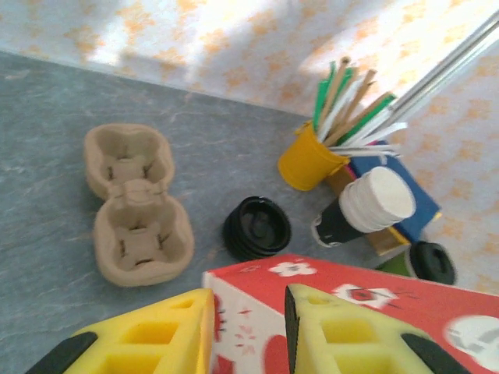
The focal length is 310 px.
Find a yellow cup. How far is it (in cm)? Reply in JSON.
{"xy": [307, 161], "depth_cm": 55.7}
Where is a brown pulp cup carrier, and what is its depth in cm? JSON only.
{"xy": [143, 231], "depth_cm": 39.1}
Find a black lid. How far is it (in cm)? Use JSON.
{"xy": [430, 261], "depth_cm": 47.6}
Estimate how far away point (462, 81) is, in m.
0.73
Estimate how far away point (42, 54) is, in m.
0.51
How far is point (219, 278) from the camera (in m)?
0.27
